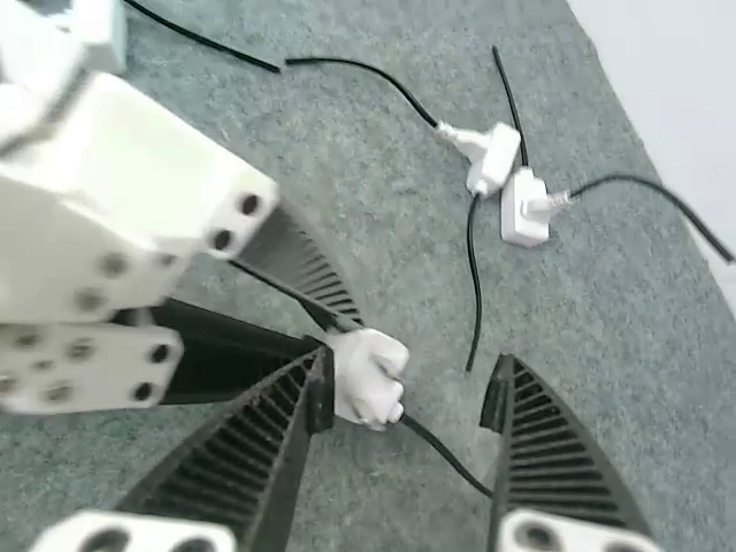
- What's the z-distance of point 679,520 from the camera? (in centimeters) Roughly is fine. Number only.
= 37
- What's the z-distance of point 541,117 from the camera? (in centimeters) Roughly is fine. Number only.
= 44
- What's the z-distance of point 400,473 from the camera? (in centimeters) Roughly is fine. Number only.
= 31
- What's the z-distance of point 539,267 from the camera? (in centimeters) Roughly is fine. Number only.
= 39
- What's the z-distance of point 41,503 from the camera? (in centimeters) Roughly is fine. Number only.
= 24
